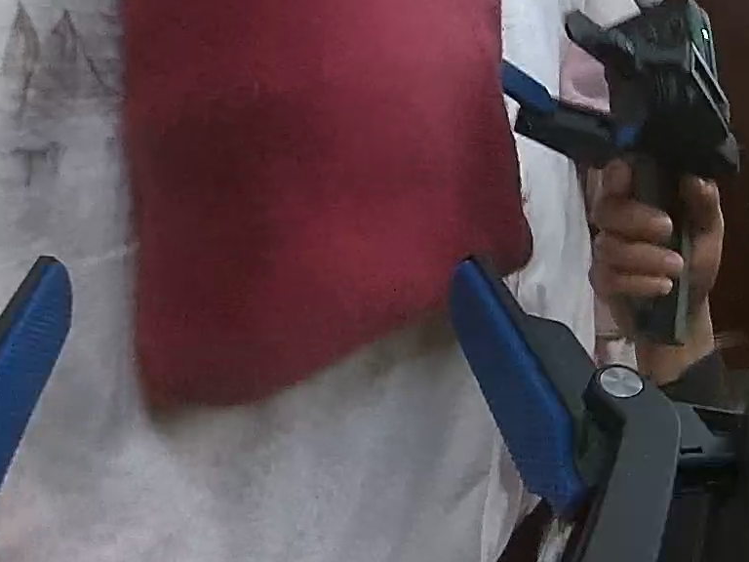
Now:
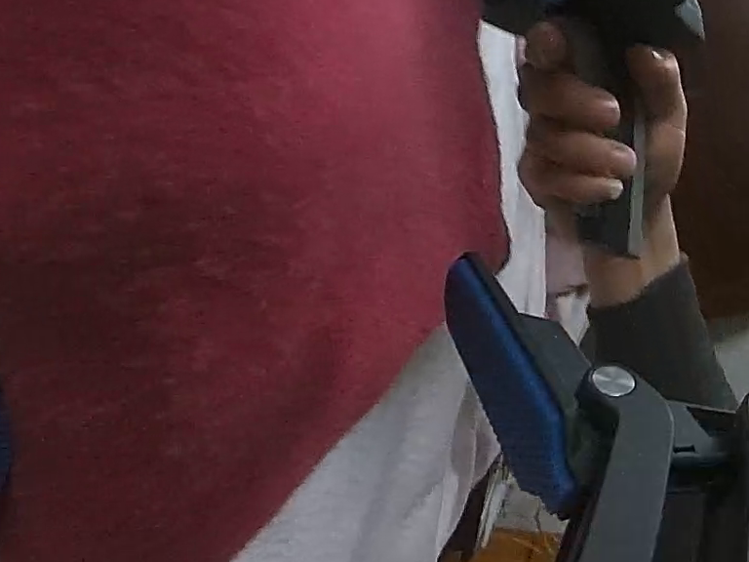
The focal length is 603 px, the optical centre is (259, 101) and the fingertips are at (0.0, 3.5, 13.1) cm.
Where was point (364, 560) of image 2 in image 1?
[413, 535]
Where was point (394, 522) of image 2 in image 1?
[440, 506]
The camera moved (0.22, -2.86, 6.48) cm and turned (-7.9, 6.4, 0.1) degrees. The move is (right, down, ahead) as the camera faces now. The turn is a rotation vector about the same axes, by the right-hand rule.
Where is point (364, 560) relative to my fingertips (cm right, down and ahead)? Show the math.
Match in image 1: (413, 535)
Lens distortion: too large to triangulate
Depth by eye ≈ 23.9 cm
Right of the camera ≈ 5.4 cm
Down from the camera ≈ 23.5 cm
From the fingertips = (right, down, depth) − fingertips = (5.4, 23.5, 23.9) − (0.0, 3.5, 13.1) = (5.4, 20.0, 10.8) cm
Would closing now pinch that exact spot? no
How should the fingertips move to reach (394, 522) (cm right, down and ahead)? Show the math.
Match in image 1: (440, 506)
Lens distortion: large, but it has little effect on this depth
Corrected for the turn = (440, 506) rotated by (7.9, -6.4, -0.1) degrees = (358, 386)
Shift in y = 386 − 522 = -136 px
Pixels from centre = 386 − 101 = 285 px
Depth = (focal length × move down − pixels from centre × move ahead) ÷ shift = (603 × (-2.86) − 285 × 6.48) ÷ (-136) = (-1724.58 − 1846.8) ÷ (-136) = -3571.38 ÷ (-136) = 26.3 cm
Right of the camera ≈ 7.3 cm
Down from the camera ≈ 22.9 cm
From the fingertips = (right, down, depth) − fingertips = (7.3, 22.9, 26.3) − (0.0, 3.5, 13.1) = (7.3, 19.4, 13.2) cm
Would closing now pinch that exact spot? no
